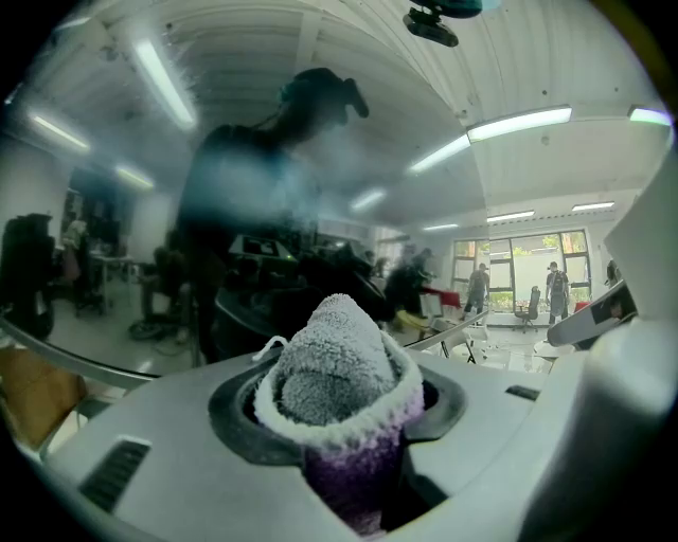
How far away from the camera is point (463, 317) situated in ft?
0.836

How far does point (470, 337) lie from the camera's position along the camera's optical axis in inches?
78.67

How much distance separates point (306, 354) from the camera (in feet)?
0.199

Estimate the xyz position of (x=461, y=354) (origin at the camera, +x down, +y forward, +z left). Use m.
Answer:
(0.964, 1.397, -1.375)

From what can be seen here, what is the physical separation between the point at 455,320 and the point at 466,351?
6.250ft

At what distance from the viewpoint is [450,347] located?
1.032 metres

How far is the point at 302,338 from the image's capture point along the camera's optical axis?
6.8 centimetres

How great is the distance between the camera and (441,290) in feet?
0.658

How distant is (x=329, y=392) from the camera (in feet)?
0.172

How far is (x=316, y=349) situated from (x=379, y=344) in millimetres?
36

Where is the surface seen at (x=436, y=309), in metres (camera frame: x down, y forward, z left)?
(0.058, 0.197, -0.137)

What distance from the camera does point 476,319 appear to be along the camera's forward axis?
30.7cm

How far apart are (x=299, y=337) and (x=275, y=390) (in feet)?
0.086

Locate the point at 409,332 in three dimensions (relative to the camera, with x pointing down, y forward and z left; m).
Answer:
(0.074, 0.165, -0.081)

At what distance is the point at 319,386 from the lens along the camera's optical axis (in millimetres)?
54
